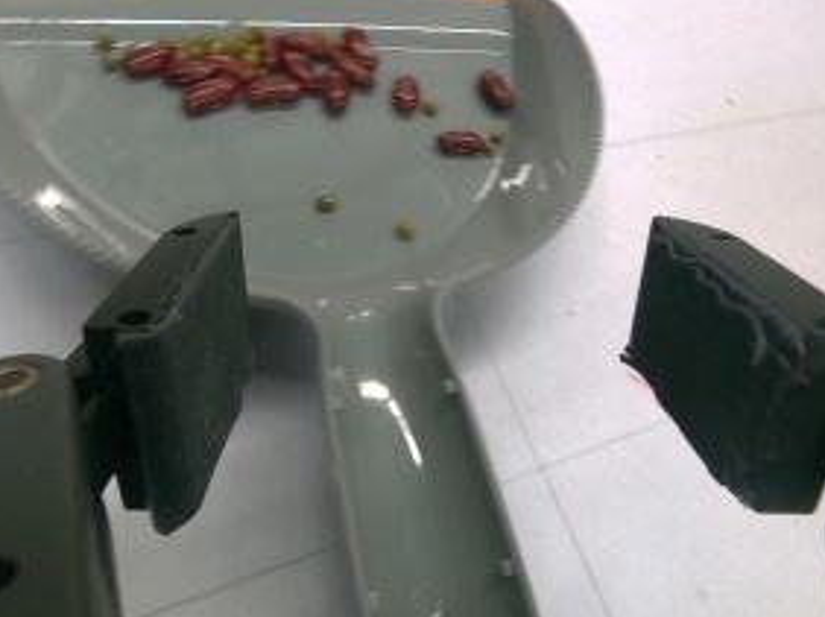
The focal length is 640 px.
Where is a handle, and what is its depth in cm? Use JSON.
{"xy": [443, 592], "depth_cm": 13.7}
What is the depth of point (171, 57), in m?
0.187
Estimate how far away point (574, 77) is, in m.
0.228
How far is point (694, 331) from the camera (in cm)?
9.0
